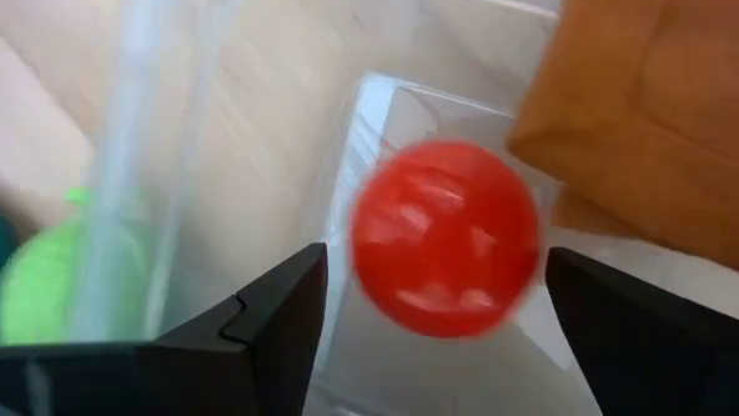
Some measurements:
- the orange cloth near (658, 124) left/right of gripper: right
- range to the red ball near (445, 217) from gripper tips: 2.3 cm
